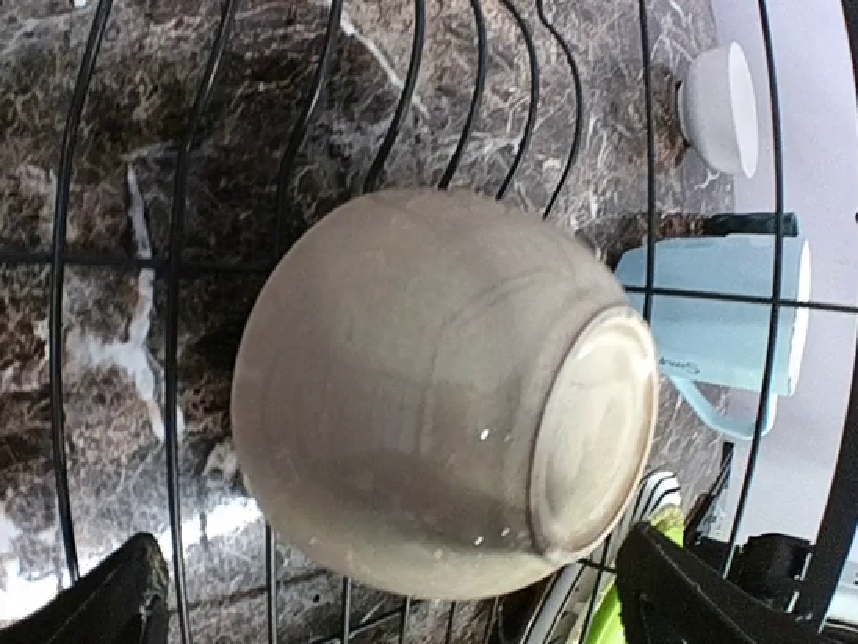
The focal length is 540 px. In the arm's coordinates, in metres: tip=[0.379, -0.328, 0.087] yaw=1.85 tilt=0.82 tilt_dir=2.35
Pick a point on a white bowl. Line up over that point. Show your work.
White bowl: pixel (716, 99)
Spot straight below the gripper: (369, 552)
Offset right in the picture: about 0.350 m
Offset up in the picture: about 0.168 m
Picture right, in the arm's axes = (cos(yaw), sin(yaw)) = (cos(1.85), sin(1.85)) = (-0.276, 0.961)
Picture up, in the arm's axes = (-sin(yaw), cos(yaw)) = (-0.961, -0.276)
Move = offset right * picture right + offset up * picture up = 0.350 * (-0.276, 0.961) + 0.168 * (-0.961, -0.276) = (-0.258, 0.290) m
Target = tip + move = (0.379, -0.328) + (-0.258, 0.290) = (0.121, -0.038) m
Distance to move = sqrt((-0.258)^2 + 0.290^2) = 0.388 m
Lined up before moving (within 0.02 m)? 0.388 >= 0.02, so no
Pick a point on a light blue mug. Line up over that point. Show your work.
Light blue mug: pixel (710, 340)
Spot straight below the gripper: (369, 552)
Offset right in the picture: about 0.213 m
Offset up in the picture: about 0.013 m
Picture right, in the arm's axes = (cos(yaw), sin(yaw)) = (cos(1.85), sin(1.85)) = (-0.276, 0.961)
Picture up, in the arm's axes = (-sin(yaw), cos(yaw)) = (-0.961, -0.276)
Move = offset right * picture right + offset up * picture up = 0.213 * (-0.276, 0.961) + 0.013 * (-0.961, -0.276) = (-0.071, 0.201) m
Target = tip + move = (0.379, -0.328) + (-0.071, 0.201) = (0.308, -0.127) m
Distance to move = sqrt((-0.071)^2 + 0.201^2) = 0.213 m
Lined up before moving (within 0.02 m)? 0.213 >= 0.02, so no
